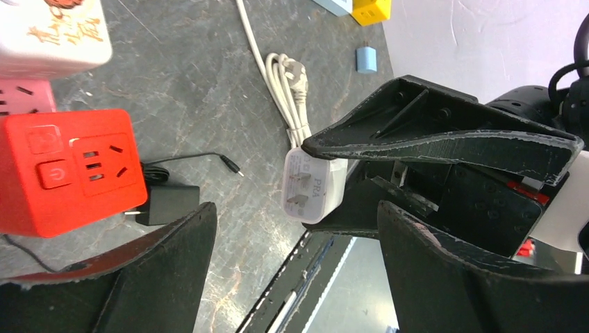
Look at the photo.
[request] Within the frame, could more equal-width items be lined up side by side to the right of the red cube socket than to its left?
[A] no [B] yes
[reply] B
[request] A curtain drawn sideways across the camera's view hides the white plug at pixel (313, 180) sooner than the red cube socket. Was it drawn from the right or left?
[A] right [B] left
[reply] A
